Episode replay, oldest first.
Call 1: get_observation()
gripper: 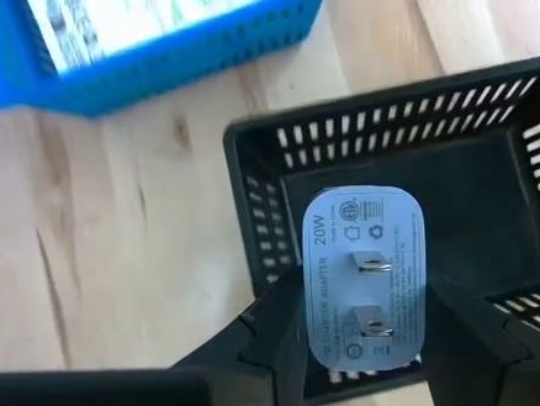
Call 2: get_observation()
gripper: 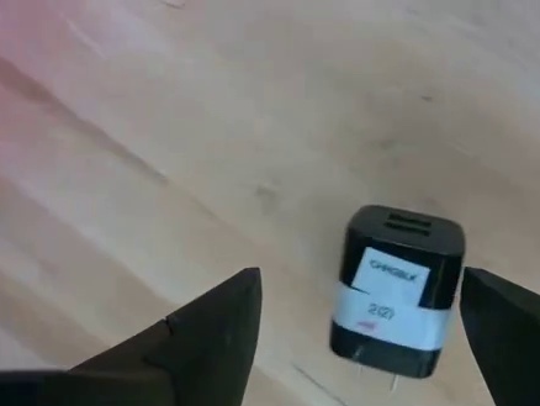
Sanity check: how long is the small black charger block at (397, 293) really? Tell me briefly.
Measured end to end, the small black charger block at (397, 293) is approximately 4.6 centimeters.
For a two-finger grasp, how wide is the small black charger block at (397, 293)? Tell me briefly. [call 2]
The true width of the small black charger block at (397, 293) is 3.0 centimeters.
